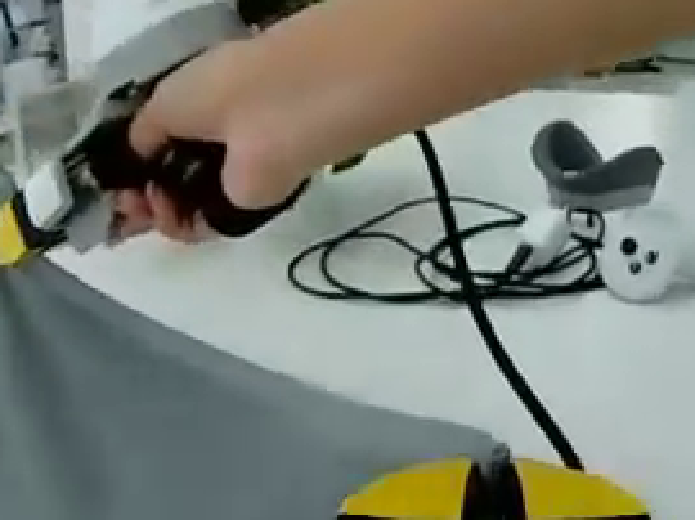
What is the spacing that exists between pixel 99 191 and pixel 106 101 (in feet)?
0.12

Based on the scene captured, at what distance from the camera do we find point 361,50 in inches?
6.11

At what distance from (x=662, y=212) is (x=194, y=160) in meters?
0.52

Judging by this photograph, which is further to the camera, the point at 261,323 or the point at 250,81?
the point at 261,323

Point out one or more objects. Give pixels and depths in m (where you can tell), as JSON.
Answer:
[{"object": "towel", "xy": [96, 490]}, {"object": "coiled black cable", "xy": [444, 263]}, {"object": "white controller", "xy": [649, 258], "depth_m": 0.404}, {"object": "grey stand", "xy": [593, 166]}]

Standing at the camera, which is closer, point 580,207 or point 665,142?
point 580,207

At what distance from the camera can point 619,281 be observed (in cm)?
41.5

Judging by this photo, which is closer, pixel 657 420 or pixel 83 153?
pixel 83 153

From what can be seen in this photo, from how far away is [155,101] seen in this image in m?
0.20

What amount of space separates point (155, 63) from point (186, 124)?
3.5 centimetres

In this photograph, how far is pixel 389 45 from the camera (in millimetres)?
150

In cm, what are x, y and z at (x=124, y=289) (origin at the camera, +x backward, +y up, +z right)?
(-55.2, -3.4, -24.2)

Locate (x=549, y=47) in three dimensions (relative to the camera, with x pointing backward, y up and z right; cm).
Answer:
(-13.6, 6.0, 5.4)

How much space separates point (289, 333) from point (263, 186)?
26.5 centimetres

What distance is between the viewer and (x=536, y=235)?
0.48m

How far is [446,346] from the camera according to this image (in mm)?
400

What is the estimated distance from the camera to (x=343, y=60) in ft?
0.52

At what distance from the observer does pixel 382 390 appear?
1.193ft
